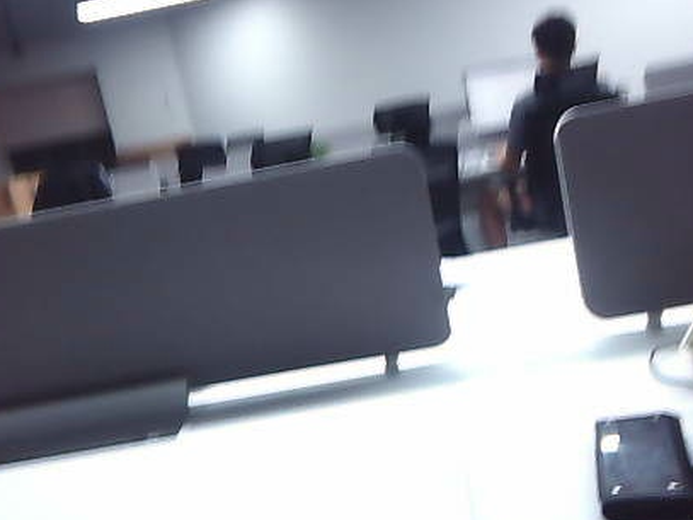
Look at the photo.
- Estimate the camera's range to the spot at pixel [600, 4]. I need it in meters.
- 5.10 metres
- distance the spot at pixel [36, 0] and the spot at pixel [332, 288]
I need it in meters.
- 5.58 metres
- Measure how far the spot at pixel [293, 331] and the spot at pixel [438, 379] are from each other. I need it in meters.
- 0.25 metres
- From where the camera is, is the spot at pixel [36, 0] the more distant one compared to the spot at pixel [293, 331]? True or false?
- true
